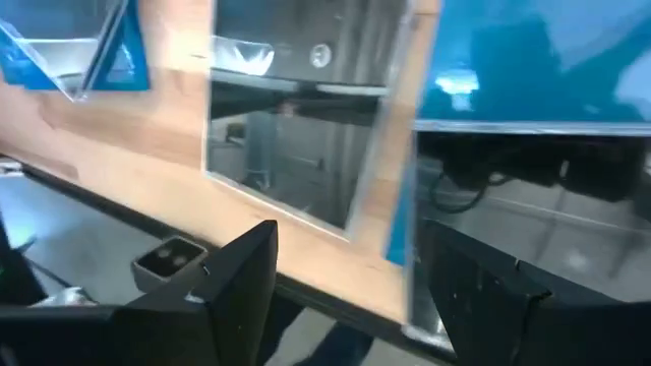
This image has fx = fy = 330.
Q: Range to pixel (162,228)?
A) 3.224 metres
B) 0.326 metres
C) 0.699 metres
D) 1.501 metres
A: B
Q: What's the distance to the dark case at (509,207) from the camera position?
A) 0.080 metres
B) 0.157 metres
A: B
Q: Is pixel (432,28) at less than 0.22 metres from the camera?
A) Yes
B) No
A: A
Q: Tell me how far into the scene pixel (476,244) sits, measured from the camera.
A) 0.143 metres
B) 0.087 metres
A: B
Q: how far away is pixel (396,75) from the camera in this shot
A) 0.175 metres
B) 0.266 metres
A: A
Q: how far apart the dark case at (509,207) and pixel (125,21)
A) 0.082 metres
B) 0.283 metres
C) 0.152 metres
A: B
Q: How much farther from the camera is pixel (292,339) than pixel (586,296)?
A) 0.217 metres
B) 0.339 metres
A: A
